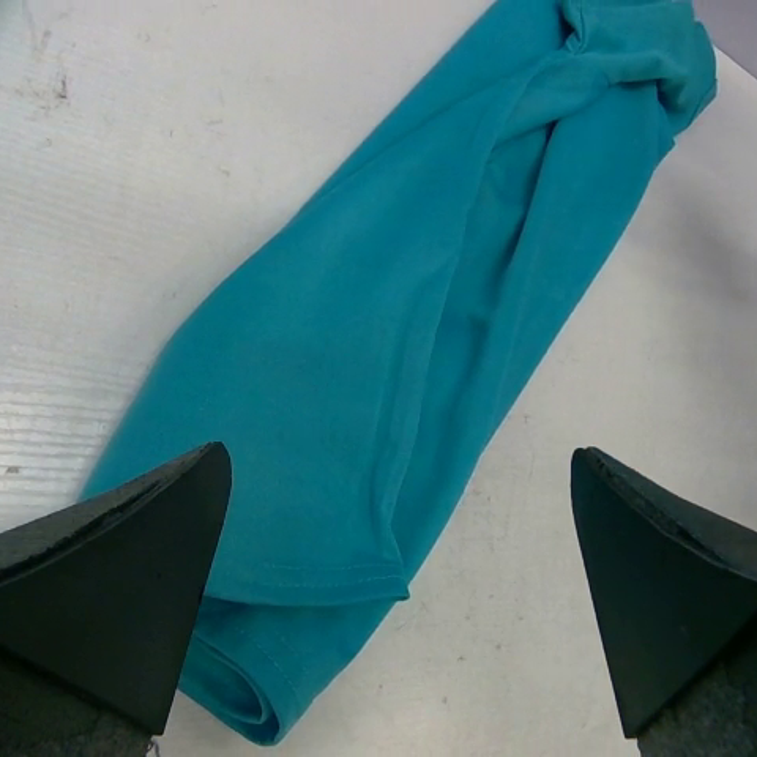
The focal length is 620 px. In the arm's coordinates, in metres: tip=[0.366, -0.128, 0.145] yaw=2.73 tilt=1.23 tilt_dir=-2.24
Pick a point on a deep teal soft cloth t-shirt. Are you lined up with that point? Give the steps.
Deep teal soft cloth t-shirt: at (357, 363)
Spot straight below the gripper: (246, 490)
Error right in the image ≈ 0.046 m
Error up in the image ≈ 0.059 m
Image right, in the arm's axes = (cos(yaw), sin(yaw)) = (cos(2.73), sin(2.73)) = (-0.916, 0.400)
Image up, in the arm's axes = (-sin(yaw), cos(yaw)) = (-0.400, -0.916)
Move = error right * image right + error up * image up = 0.046 * (-0.916, 0.400) + 0.059 * (-0.400, -0.916) = (-0.066, -0.036) m
New position = tip + move = (0.366, -0.128) + (-0.066, -0.036) = (0.300, -0.164) m
Length of the move = sqrt((-0.066)^2 + (-0.036)^2) = 0.075 m
Lined up (within 0.02 m)? 0.075 >= 0.02, so no
